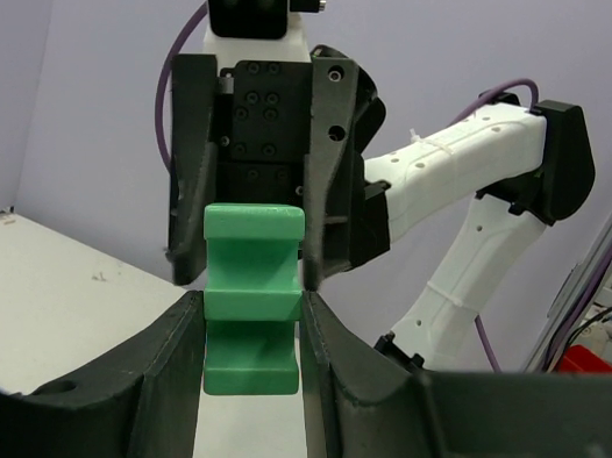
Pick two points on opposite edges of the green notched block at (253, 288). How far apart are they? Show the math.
Real size ≈ 6.3 cm
Edge pixels: (253, 394), (254, 205)
Size in pixels = √((254 - 253)² + (394 - 205)²) = 189 px
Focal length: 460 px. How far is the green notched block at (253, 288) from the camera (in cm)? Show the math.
Depth = focal length × real size / size in pixels = 460 × 6.3 / 189 = 15.3 cm
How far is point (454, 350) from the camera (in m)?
0.514
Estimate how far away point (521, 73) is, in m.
0.685
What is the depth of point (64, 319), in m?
0.641
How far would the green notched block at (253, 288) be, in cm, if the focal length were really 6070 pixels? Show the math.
Depth = focal length × real size / size in pixels = 6070 × 6.3 / 189 = 202.3 cm
